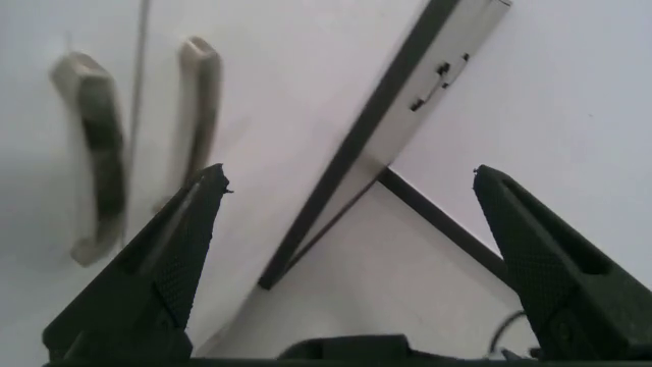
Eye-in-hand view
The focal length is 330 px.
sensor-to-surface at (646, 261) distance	35.8 inches.
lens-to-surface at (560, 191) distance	36.9 inches.
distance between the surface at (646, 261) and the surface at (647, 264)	0.4 inches.
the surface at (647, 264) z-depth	35.9 inches.
